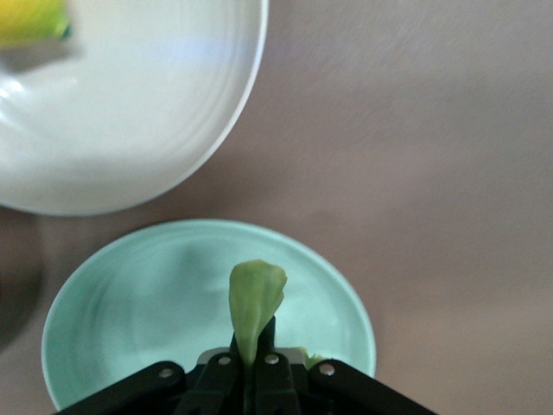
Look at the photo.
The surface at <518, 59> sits twenty centimetres from the camera.
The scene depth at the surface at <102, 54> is twenty centimetres.
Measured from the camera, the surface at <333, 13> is nineteen centimetres away.
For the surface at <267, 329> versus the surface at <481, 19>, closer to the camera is the surface at <267, 329>.
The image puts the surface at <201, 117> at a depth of twenty centimetres.
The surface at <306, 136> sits twenty-one centimetres from the camera.
